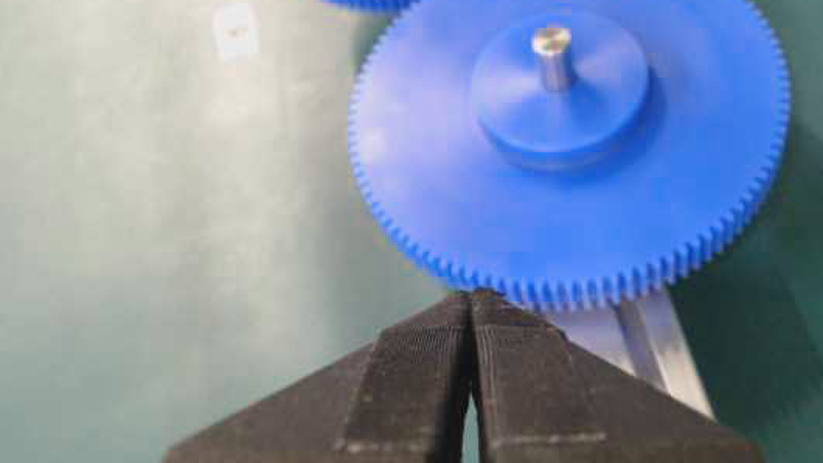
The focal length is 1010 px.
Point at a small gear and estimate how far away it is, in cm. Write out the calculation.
Position in the image: (567, 120)
Endpoints: (350, 125), (786, 125)
Span in pixels = 786 - 350 = 436 px
Actual span ≈ 14.5 cm
Distance from the camera = focal length · actual span / span in pixels = 1010 · 14.5 / 436 = 33.6 cm
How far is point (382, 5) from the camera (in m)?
0.394
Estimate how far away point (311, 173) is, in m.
0.411
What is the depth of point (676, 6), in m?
0.348
